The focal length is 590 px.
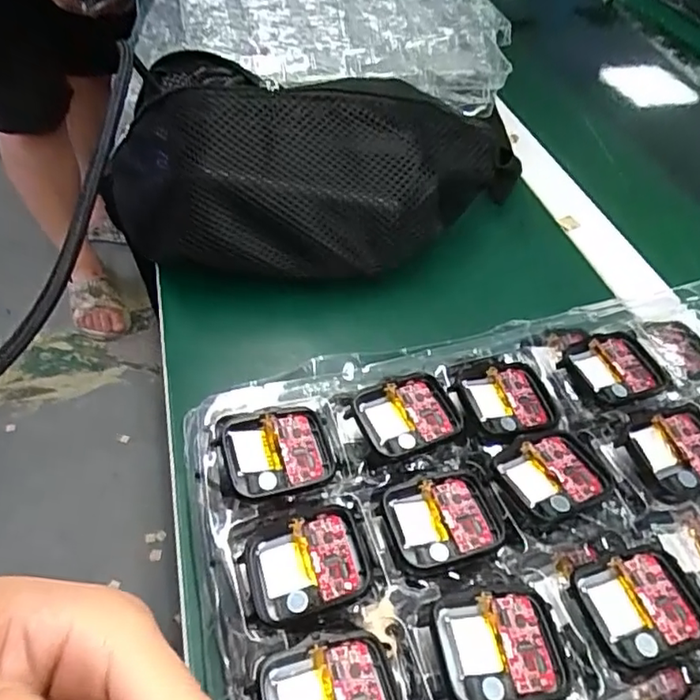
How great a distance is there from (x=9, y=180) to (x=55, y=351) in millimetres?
422

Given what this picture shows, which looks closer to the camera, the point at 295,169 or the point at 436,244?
the point at 295,169

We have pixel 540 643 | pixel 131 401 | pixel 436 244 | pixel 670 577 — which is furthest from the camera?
pixel 131 401

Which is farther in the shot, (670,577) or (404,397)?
(404,397)

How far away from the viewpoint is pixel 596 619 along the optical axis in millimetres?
212

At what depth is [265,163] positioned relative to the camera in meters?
0.347

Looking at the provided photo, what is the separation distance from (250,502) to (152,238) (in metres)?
0.228

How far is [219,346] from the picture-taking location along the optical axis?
1.244 ft

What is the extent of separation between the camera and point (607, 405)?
0.271 m

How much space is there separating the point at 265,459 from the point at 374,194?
0.611 ft

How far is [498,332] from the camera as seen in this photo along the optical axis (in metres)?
0.306

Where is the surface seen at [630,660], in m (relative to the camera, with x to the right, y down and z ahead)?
(0.096, 0.106, 0.203)

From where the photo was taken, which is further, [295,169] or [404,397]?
[295,169]

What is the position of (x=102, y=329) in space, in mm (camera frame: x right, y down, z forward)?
(-520, -42, 1241)

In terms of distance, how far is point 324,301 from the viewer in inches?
14.97

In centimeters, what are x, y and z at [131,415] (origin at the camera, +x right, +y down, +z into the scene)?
(-42.5, 12.8, 115.1)

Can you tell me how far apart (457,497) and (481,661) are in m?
0.063

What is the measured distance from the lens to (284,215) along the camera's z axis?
353mm

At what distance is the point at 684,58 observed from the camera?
2.582ft

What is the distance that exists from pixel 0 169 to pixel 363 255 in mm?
1256

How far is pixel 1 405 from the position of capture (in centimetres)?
111.5

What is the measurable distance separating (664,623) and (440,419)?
111mm

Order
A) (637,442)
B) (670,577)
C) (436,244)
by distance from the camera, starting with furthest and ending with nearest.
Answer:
(436,244), (637,442), (670,577)
